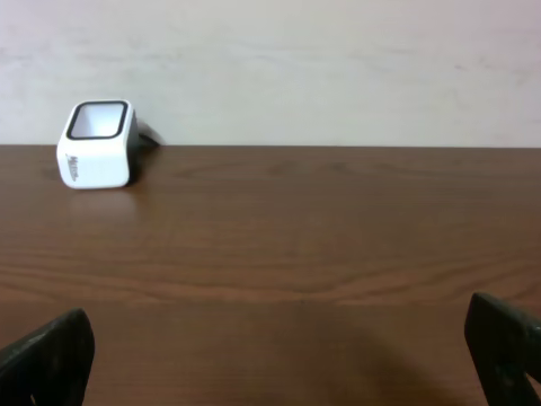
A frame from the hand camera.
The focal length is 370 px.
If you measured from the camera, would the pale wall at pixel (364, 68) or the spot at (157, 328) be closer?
The spot at (157, 328).
